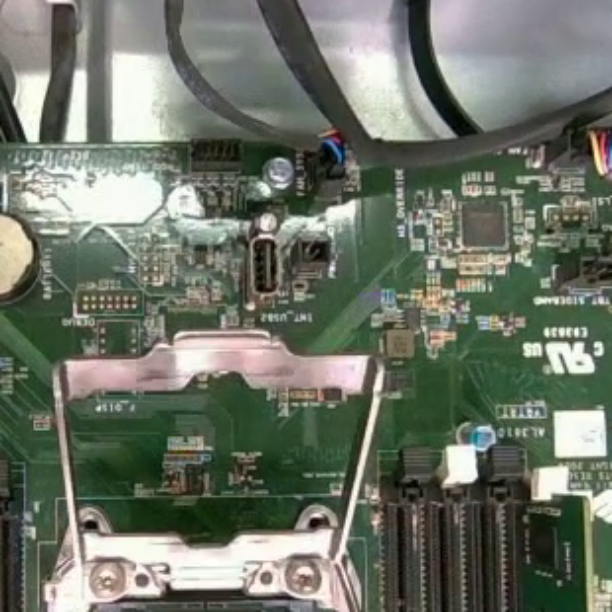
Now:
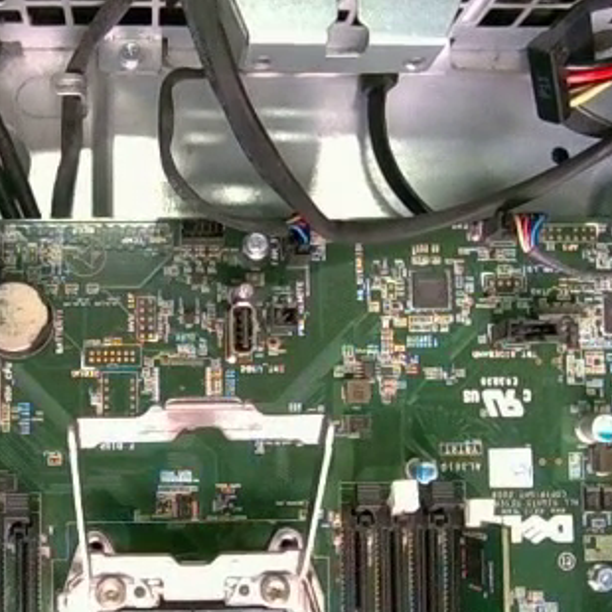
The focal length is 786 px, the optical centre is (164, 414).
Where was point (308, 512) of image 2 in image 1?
[345, 483]
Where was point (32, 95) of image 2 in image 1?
[18, 8]
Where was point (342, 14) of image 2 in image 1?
out of view
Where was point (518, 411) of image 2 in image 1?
[588, 367]
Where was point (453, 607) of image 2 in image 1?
[514, 597]
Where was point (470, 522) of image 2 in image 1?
[539, 495]
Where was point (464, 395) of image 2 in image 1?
[525, 349]
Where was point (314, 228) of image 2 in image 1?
[351, 145]
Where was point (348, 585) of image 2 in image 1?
[389, 571]
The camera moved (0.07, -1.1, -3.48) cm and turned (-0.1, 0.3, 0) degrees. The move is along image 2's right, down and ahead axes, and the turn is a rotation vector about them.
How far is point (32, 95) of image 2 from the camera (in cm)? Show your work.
In image 1: (18, 8)
Lens distortion: small
Corrected for the turn = (18, 8) rotated by (0.1, -0.3, 0) degrees = (14, 6)
Shift in y = 6 − 95 = -89 px
Pixels from centre = 6 − 414 = -408 px
Depth = (focal length × move down − pixels from centre × move ahead) / shift = (786 × (-1.1) − (-408) × (-3.48)) / (-89) = (-864.6 − 1419.84) / (-89) = -2284.44 / (-89) = 25.7 cm
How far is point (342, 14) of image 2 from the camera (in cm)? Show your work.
In image 1: out of view, so can't triangulate
Estimated depth ≈ 15.2 cm
